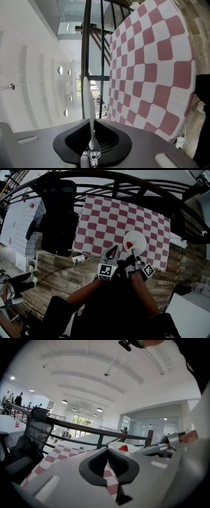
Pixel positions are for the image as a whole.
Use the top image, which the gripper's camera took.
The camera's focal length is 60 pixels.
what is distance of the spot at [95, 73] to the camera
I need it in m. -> Approximately 2.112 metres.
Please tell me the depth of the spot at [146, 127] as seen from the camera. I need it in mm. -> Approximately 248 millimetres.
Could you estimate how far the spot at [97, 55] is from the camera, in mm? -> Approximately 2116 millimetres.
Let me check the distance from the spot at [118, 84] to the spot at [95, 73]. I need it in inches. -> Approximately 67.2 inches.
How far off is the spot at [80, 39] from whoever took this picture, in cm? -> Approximately 262.3 centimetres.
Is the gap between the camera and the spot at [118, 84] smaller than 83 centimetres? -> Yes.
